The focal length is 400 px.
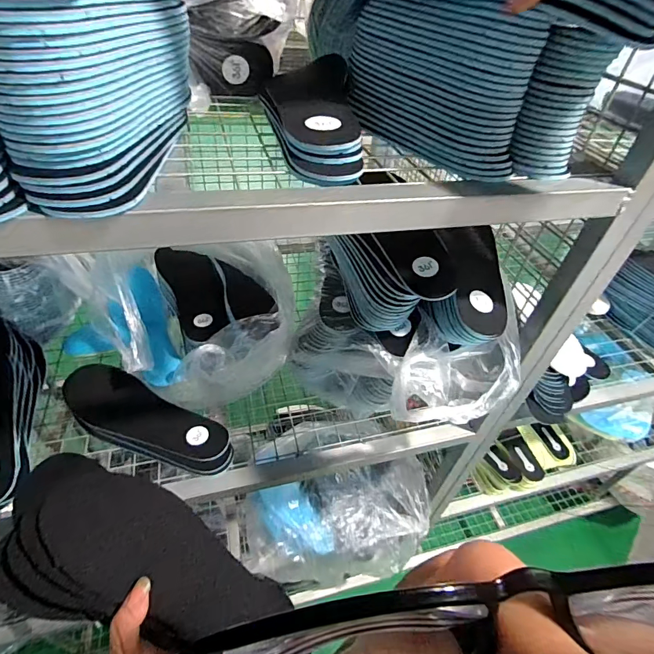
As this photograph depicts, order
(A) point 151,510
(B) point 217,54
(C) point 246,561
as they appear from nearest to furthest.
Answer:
(A) point 151,510 → (B) point 217,54 → (C) point 246,561

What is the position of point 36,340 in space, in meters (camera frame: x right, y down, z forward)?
(-0.437, 0.020, 0.603)

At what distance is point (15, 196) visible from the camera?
8.55 inches

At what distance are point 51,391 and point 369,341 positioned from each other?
1.536 feet

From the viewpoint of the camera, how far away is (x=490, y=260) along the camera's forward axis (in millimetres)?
470

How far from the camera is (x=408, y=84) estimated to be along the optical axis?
360mm

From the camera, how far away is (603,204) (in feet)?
1.11

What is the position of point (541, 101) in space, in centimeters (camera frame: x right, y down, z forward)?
(16.3, -17.1, 30.4)

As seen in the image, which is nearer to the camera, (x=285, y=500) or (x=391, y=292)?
(x=391, y=292)

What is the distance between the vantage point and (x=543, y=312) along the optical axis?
1.439 feet

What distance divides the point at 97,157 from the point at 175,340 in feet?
1.50

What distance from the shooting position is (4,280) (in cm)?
52.9

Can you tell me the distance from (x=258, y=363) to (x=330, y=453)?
152 millimetres

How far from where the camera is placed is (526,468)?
0.89 meters

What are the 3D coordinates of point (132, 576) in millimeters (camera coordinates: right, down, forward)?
(-147, 188, 302)

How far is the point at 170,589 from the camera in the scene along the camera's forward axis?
30.7 cm

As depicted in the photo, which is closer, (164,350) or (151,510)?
(151,510)

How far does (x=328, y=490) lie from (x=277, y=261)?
469 mm

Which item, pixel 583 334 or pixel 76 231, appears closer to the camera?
pixel 76 231

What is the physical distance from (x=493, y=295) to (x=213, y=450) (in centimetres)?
38.5

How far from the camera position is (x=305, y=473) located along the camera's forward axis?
1.701 feet

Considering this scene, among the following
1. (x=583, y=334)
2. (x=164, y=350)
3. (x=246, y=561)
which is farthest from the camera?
(x=583, y=334)

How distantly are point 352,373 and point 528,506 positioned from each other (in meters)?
1.13
